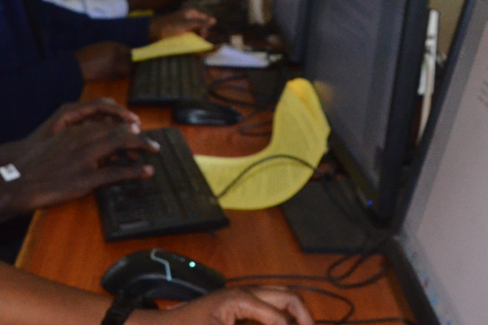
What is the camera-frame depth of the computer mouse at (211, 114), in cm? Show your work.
Edges: (173, 113), (240, 114)
Actual size parallel to the image plane: about 13.6 cm
Size in the image = sqrt((240 - 173)^2 + (114 - 113)^2) = 67 px
Focal length: about 890 px
Distance from the camera = focal length * actual size / size in the image = 890 * 13.6 / 67 = 180.7 cm
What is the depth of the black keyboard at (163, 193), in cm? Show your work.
Edges: (99, 212), (225, 213)
Actual size parallel to the image plane: about 18.9 cm
Size in the image = sqrt((225 - 99)^2 + (213 - 212)^2) = 126 px
Distance from the camera = focal length * actual size / size in the image = 890 * 18.9 / 126 = 133.5 cm
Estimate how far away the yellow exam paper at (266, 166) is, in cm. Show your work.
Edges: (214, 194), (323, 110)
Actual size parallel to the image plane: about 21.6 cm
Size in the image = sqrt((323 - 214)^2 + (194 - 110)^2) = 138 px
Distance from the camera = focal length * actual size / size in the image = 890 * 21.6 / 138 = 139.3 cm
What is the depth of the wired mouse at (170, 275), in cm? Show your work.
Edges: (102, 276), (225, 282)
Actual size parallel to the image plane: about 15.2 cm
Size in the image = sqrt((225 - 102)^2 + (282 - 276)^2) = 123 px
Distance from the camera = focal length * actual size / size in the image = 890 * 15.2 / 123 = 110.0 cm
